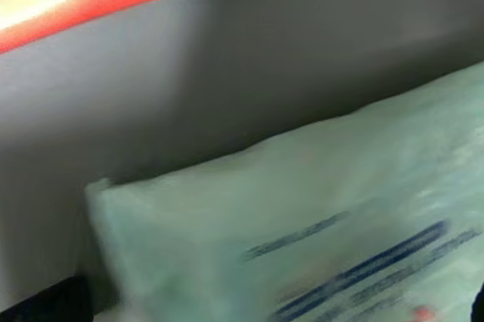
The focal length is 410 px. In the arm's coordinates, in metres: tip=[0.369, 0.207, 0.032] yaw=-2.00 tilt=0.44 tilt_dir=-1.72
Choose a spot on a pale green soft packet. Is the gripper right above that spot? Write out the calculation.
Pale green soft packet: pixel (304, 253)
Going straight down, the gripper lands at: (273, 299)
Offset right in the image ≈ 0.005 m
Offset up in the image ≈ 0.012 m
Image right, in the arm's axes = (cos(yaw), sin(yaw)) = (cos(-2.00), sin(-2.00)) = (-0.416, -0.909)
Image up, in the arm's axes = (-sin(yaw), cos(yaw)) = (0.909, -0.416)
Move = offset right * image right + offset up * image up = 0.005 * (-0.416, -0.909) + 0.012 * (0.909, -0.416) = (0.009, -0.010) m
New position = tip + move = (0.369, 0.207) + (0.009, -0.010) = (0.378, 0.197) m
Distance to move = sqrt(0.009^2 + (-0.010)^2) = 0.013 m
Lined up (within 0.02 m)? 0.013 < 0.02, so yes
